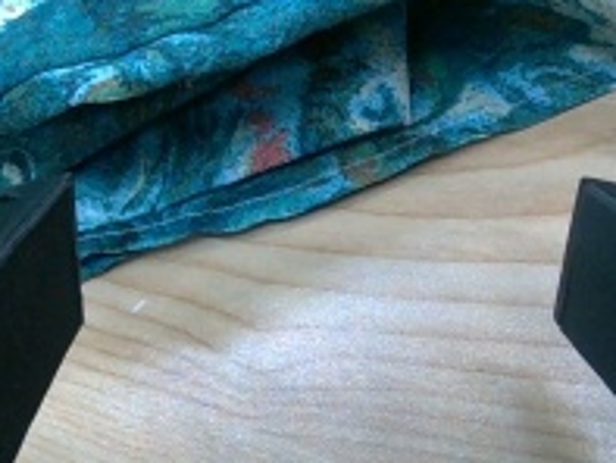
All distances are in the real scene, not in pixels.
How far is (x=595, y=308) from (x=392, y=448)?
44 mm

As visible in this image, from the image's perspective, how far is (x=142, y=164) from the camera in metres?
0.157

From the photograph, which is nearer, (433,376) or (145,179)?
(433,376)

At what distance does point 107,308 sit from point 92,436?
28mm

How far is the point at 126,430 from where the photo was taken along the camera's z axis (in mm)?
126

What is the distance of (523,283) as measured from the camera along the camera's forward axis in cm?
13.0

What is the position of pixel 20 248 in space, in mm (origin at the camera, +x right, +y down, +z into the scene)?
(-34, 2, 78)

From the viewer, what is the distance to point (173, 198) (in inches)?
5.98

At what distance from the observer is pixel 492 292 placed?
0.130 metres

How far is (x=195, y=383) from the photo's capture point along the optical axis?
0.424 ft

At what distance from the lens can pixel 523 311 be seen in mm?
127

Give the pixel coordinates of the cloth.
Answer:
[217,14]

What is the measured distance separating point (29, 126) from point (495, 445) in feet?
0.364

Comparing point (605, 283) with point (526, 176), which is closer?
point (605, 283)

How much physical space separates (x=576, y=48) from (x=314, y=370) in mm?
93

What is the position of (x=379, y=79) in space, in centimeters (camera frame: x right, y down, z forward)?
(1.6, -3.4, 15.4)

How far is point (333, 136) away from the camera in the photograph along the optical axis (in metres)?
0.150
